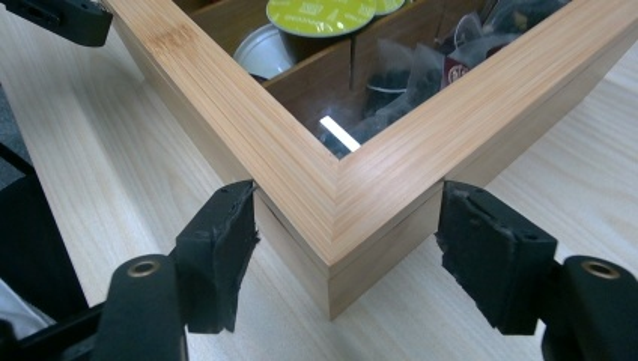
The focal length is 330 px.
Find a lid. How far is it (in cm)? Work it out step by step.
Position in the image: (306, 18)
Opposite edges: (270, 18), (370, 18)
Size in the image = 370 − 270 = 100 px
Actual size ≈ 4.7 cm
Depth = focal length × actual size / size in the image = 330 × 4.7 / 100 = 15.5 cm
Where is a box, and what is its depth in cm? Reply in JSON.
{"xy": [348, 209], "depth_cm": 9.2}
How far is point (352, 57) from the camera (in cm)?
16.1
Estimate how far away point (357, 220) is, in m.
0.09
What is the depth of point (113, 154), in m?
0.22
